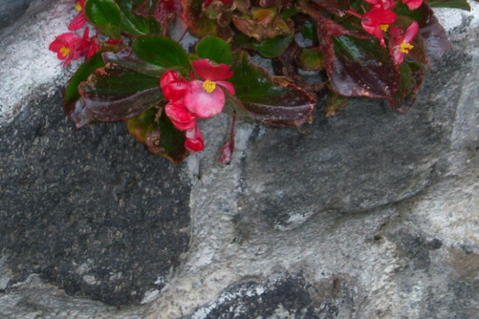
* **depth of the green leaf located at <269, 95> (cm):** 71.1
* **viewer distance to the spot at <286, 108> (cm):** 70.9
* **range the spot at <437, 140> to the green leaf located at <269, 95> (cm):** 16.3
* **the spot at <437, 140> range from camera (cm):** 82.7
* **3D distance between the spot at <390, 220> and the spot at <253, 209> (cm):** 9.6
* **the spot at <390, 220> observed depth (cm):** 84.8
